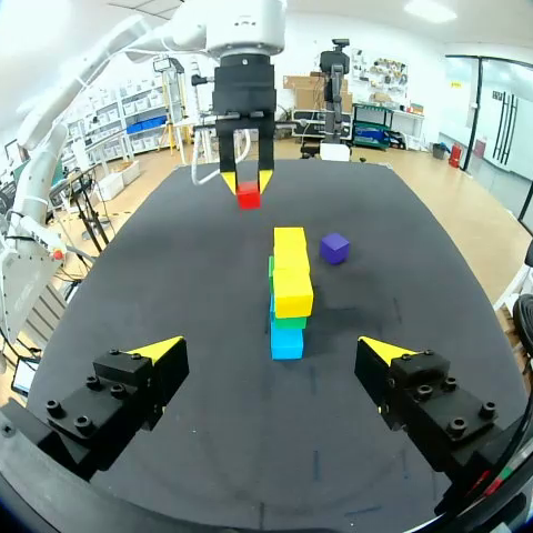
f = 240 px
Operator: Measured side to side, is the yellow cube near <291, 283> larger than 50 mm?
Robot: No.
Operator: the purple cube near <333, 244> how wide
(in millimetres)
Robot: Around 40 mm.
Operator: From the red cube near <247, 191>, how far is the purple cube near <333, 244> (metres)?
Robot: Around 0.141 m.
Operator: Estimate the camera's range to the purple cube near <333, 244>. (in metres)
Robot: Around 0.320 m.
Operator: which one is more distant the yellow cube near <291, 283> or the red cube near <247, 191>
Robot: The red cube.
